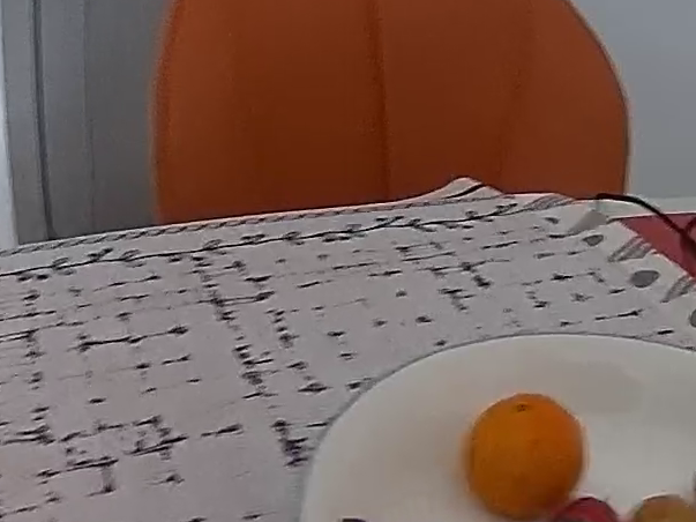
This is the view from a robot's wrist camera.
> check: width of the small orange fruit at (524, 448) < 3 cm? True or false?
false
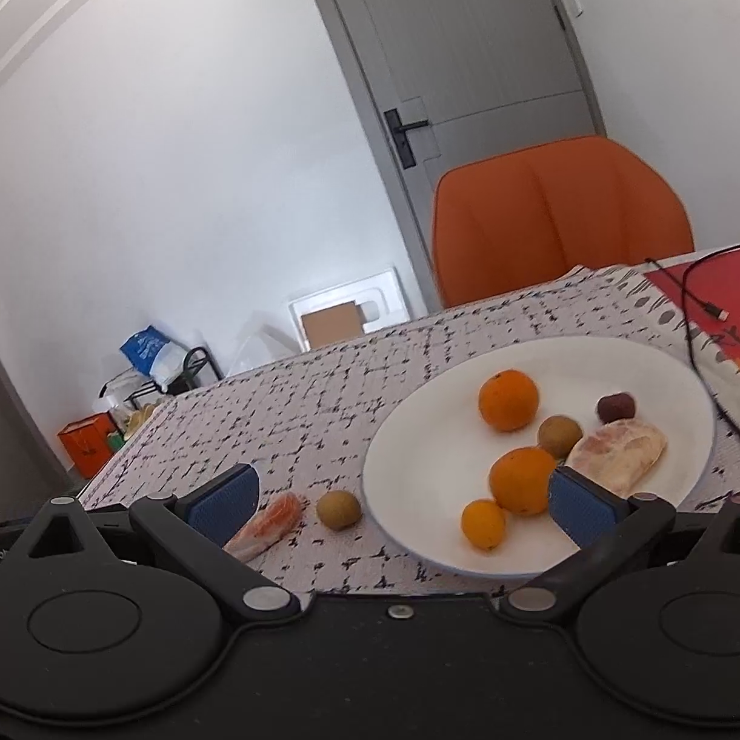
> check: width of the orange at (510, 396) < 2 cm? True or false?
false
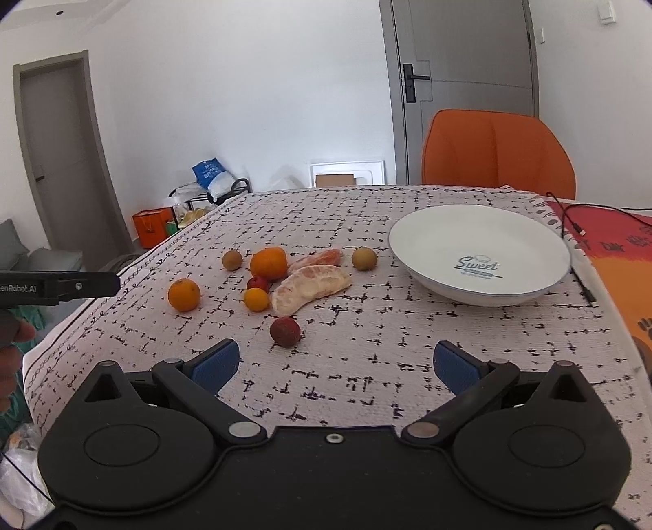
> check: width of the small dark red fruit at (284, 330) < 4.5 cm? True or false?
true
